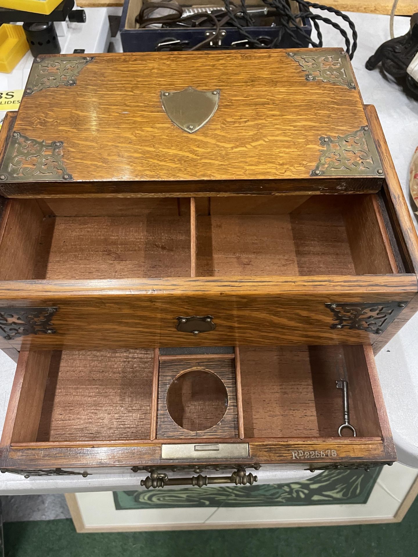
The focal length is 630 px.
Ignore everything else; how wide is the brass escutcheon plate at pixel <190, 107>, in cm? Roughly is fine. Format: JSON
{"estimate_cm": 5}
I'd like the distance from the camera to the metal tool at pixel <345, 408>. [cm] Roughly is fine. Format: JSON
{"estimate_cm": 55}
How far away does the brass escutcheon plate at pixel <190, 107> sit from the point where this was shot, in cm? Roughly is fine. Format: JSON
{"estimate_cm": 56}
